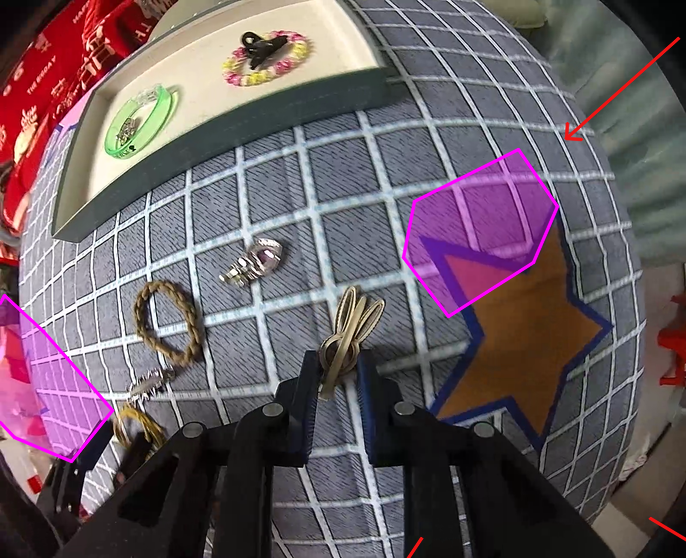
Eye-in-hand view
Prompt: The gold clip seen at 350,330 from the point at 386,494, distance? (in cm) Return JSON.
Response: {"result_cm": 10.4}

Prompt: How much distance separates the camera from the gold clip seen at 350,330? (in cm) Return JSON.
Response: {"result_cm": 12.3}

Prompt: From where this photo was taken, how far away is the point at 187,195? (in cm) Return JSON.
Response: {"result_cm": 14.0}

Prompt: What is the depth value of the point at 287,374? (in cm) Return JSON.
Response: {"result_cm": 12.9}

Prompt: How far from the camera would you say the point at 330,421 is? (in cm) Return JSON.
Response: {"result_cm": 12.6}

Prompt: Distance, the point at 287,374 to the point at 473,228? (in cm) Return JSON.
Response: {"result_cm": 12.3}

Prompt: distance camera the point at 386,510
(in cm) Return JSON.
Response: {"result_cm": 12.0}

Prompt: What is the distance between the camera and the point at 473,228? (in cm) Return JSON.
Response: {"result_cm": 12.2}

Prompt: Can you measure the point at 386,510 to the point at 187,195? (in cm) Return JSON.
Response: {"result_cm": 23.4}

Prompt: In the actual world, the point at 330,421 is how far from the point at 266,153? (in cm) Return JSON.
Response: {"result_cm": 15.4}

